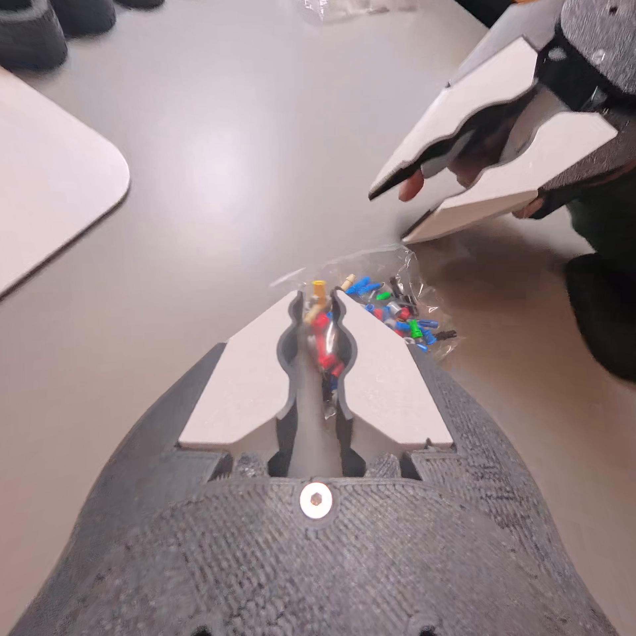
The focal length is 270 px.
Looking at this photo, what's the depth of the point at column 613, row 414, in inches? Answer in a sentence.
Measured from the camera, the point at column 613, row 414 is 8.9 inches away.
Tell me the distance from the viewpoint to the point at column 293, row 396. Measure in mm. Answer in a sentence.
Relative to the camera, the point at column 293, row 396 sits at a depth of 77 millimetres.
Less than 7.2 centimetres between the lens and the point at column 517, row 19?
nope
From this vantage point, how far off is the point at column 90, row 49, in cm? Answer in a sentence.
The range from the camera to the point at column 90, row 49 is 17.1 centimetres.
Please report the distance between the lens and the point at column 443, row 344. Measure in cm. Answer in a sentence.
From the lens, the point at column 443, row 344 is about 19.0 centimetres away.
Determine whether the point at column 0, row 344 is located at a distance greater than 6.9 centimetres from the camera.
yep
